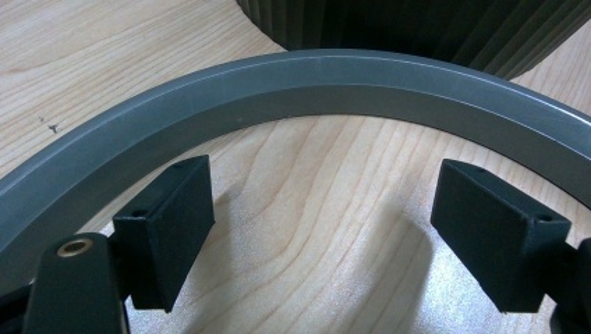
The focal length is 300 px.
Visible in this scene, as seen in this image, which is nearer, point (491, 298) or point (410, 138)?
point (491, 298)

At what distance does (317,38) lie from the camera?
12.4 cm

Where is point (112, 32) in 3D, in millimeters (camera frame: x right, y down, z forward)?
(-87, -64, 142)

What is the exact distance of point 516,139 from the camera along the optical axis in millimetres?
113

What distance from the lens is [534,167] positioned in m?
0.12

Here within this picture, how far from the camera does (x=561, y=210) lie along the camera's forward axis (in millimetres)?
112

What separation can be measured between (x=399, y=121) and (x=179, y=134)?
0.09m

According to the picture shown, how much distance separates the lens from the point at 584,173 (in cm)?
10.6

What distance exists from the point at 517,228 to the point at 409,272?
0.04m

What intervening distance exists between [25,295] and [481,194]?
9.5cm

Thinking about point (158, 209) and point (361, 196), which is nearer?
point (158, 209)

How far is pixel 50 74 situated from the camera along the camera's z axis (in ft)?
0.42

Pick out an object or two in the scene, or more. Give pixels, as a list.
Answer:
- grey ring (293, 84)

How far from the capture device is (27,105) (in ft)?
0.39

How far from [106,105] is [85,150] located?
0.141 ft

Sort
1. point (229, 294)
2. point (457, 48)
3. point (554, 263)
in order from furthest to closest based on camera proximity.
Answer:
1. point (457, 48)
2. point (229, 294)
3. point (554, 263)

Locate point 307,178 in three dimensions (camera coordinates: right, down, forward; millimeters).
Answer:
(4, 4, 112)

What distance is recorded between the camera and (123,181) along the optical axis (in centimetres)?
10.1
